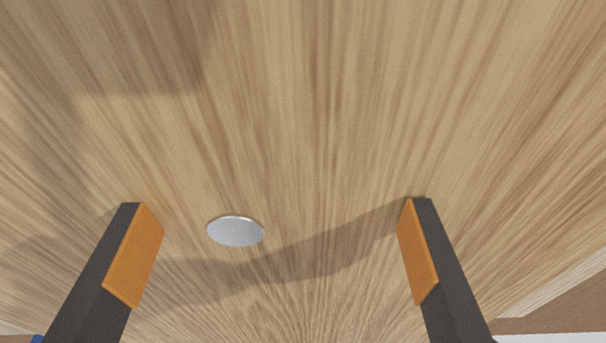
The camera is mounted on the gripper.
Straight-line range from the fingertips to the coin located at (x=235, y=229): 0.021 metres.
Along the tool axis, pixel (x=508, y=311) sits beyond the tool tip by 0.006 metres.
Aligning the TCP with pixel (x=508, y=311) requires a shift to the right.
